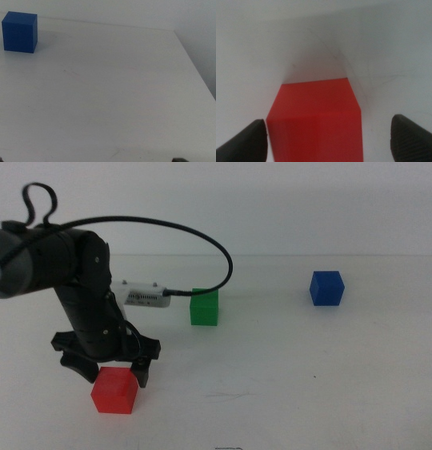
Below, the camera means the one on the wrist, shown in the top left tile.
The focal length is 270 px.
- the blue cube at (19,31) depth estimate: 44.7cm
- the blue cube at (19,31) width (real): 6.0cm
